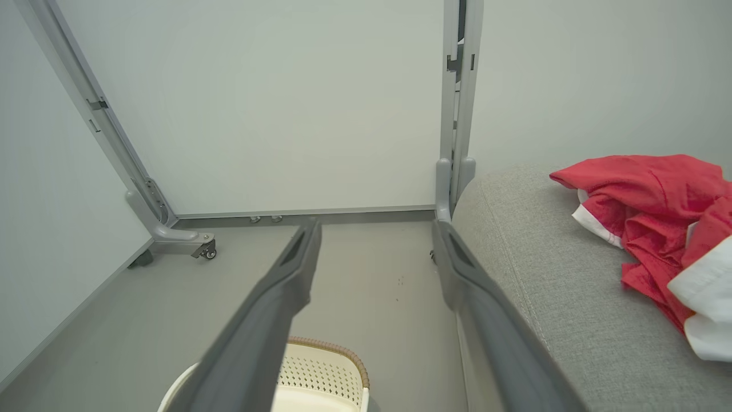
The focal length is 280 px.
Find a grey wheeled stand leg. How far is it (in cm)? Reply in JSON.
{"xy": [168, 236], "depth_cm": 89.7}
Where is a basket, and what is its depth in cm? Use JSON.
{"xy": [323, 376], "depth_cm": 48.8}
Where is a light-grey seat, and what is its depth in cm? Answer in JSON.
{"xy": [629, 362], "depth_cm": 21.6}
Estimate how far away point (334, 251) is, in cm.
88.2
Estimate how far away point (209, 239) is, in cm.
89.6
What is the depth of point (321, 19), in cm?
64.5
